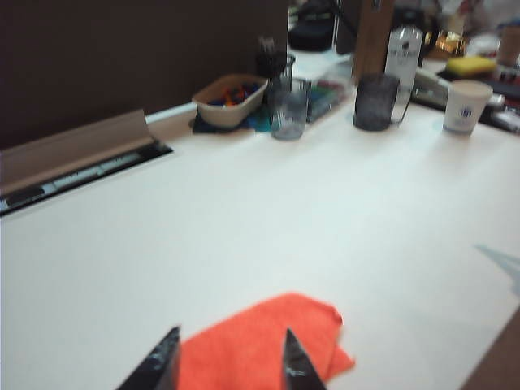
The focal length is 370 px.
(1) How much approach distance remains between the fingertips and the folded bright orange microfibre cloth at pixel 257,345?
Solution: 6.8 in.
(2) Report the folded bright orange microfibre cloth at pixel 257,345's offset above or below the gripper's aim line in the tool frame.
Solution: Down: 8.5 in.
